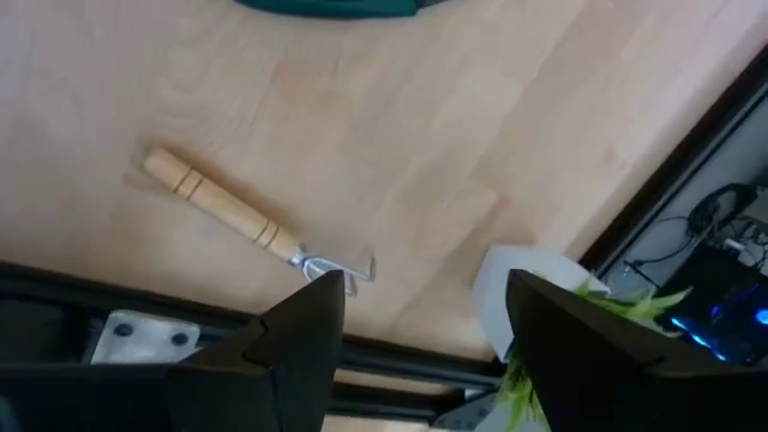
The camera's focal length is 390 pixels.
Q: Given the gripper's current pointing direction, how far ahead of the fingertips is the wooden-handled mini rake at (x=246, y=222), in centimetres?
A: 11.9
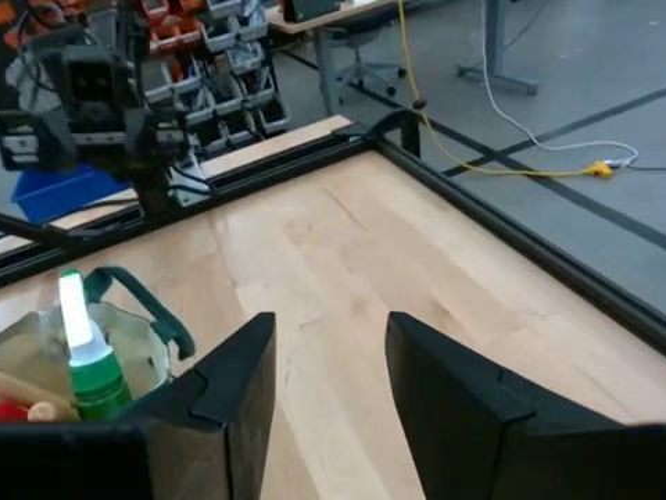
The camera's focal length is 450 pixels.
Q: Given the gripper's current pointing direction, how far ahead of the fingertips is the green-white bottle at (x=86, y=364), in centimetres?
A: 14.0
